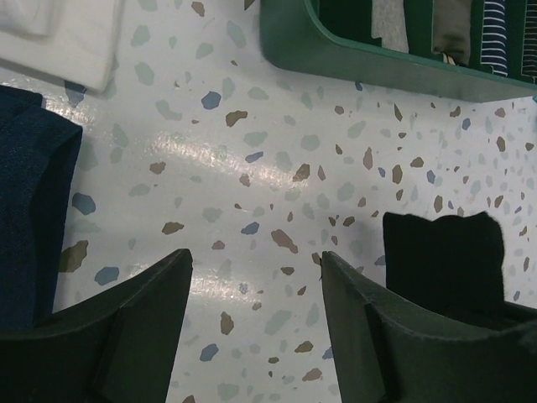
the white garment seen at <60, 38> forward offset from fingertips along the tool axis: 118 mm
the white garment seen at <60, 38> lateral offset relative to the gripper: 115 mm to the left
